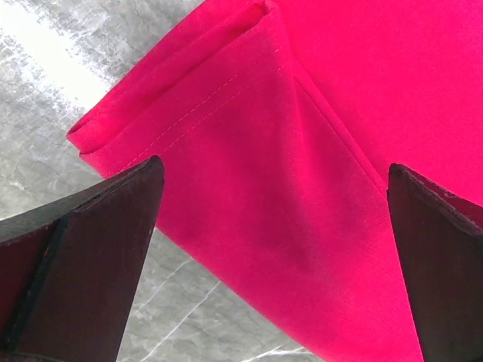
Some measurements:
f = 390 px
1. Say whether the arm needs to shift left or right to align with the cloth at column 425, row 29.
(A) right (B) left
A
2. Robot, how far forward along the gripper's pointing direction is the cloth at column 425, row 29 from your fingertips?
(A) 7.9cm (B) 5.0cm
A
